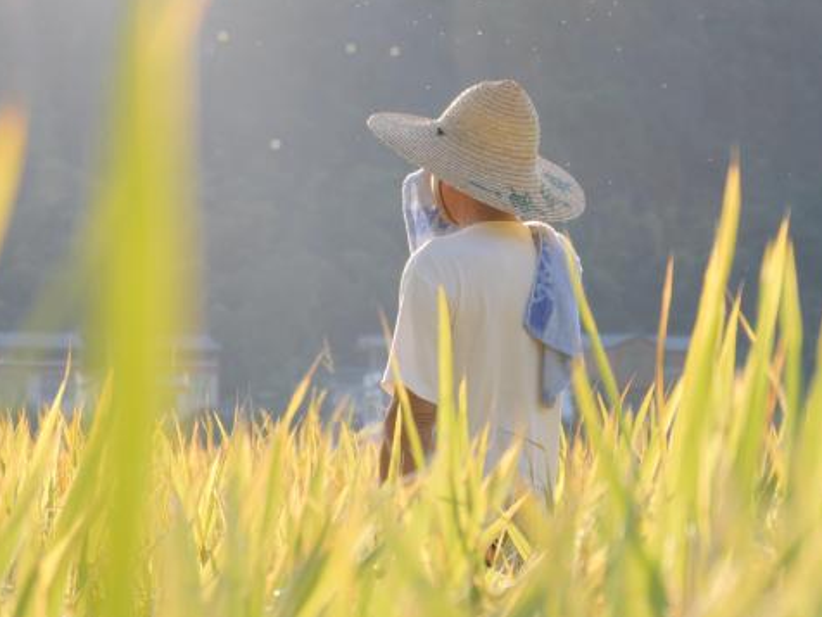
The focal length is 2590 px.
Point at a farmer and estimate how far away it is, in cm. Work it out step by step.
Pixel: (486, 275)
Endpoints: (475, 85), (493, 465)
Apparent size = sqrt((493 - 475)^2 + (465 - 85)^2) = 380 px
True size ≈ 71.8 cm
Distance from the camera = focal length * true size / apparent size = 2590 * 71.8 / 380 = 489.4 cm
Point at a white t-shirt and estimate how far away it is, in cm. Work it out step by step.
Pixel: (479, 339)
Endpoints: (448, 235), (531, 484)
Apparent size = sqrt((531 - 448)^2 + (484 - 235)^2) = 262 px
True size ≈ 48.9 cm
Distance from the camera = focal length * true size / apparent size = 2590 * 48.9 / 262 = 483.4 cm
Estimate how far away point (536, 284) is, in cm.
488.4
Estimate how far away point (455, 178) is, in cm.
492.6
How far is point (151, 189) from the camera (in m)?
2.091
